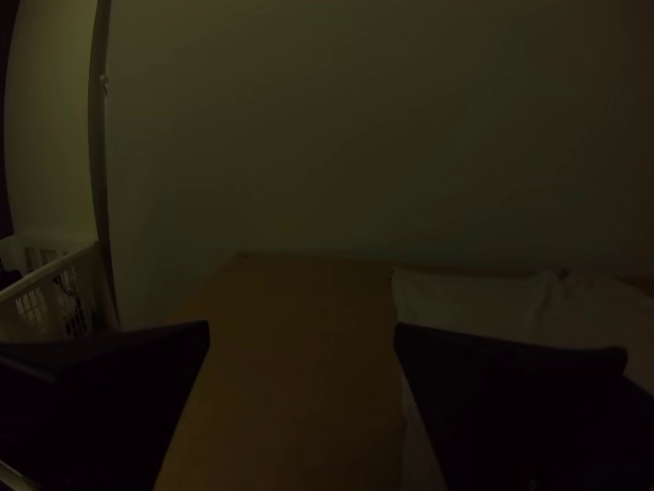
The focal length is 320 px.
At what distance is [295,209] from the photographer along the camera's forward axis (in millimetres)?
578

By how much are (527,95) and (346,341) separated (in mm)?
551

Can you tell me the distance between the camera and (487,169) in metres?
0.519

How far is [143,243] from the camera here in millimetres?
636

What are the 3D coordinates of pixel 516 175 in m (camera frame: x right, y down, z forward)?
(0.366, -0.133, 0.515)

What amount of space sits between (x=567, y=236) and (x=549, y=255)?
0.062 meters

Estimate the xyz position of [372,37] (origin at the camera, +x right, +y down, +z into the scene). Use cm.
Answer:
(8.8, -36.6, 46.3)

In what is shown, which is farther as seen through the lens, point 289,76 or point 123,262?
point 123,262

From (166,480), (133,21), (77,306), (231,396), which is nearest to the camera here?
(166,480)

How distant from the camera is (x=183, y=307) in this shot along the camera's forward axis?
0.377 meters

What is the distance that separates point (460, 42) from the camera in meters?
0.446

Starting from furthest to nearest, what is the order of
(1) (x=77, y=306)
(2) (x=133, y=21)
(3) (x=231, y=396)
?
(1) (x=77, y=306) → (2) (x=133, y=21) → (3) (x=231, y=396)

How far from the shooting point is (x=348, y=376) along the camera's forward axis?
0.908 ft

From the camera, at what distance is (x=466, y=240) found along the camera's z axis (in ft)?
1.852

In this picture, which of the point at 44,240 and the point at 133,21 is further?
the point at 44,240

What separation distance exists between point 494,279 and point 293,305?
1.139ft

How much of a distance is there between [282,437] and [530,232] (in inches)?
23.20

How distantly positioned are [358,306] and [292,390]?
0.570 ft

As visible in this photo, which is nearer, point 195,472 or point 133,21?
point 195,472

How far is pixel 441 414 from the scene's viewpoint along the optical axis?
0.072 m

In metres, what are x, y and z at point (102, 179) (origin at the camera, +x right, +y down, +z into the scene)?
(-0.558, -0.169, 0.628)

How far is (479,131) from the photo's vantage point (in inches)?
19.63

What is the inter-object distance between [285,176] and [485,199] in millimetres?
377
